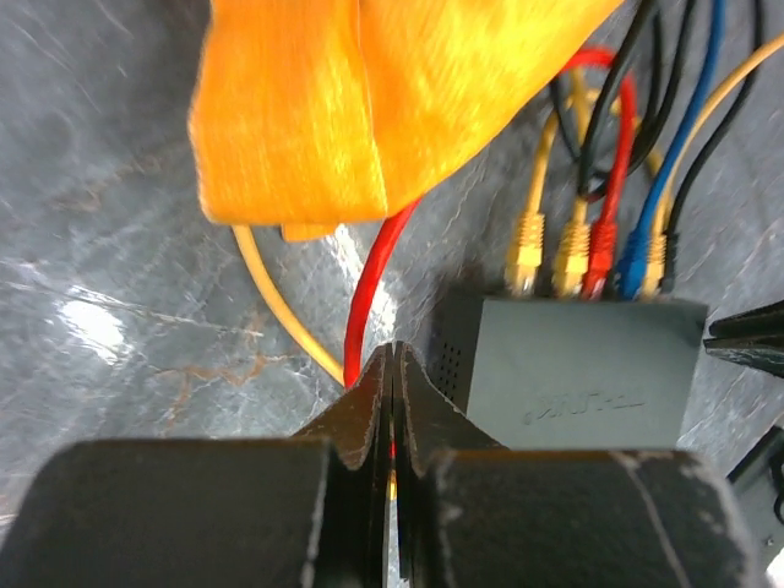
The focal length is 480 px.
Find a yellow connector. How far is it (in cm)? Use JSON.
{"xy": [523, 256], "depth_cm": 20.6}
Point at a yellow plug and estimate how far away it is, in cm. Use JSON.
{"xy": [654, 270], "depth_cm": 24.4}
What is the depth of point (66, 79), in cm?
15.1
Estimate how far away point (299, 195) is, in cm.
12.2
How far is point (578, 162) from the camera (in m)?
0.214
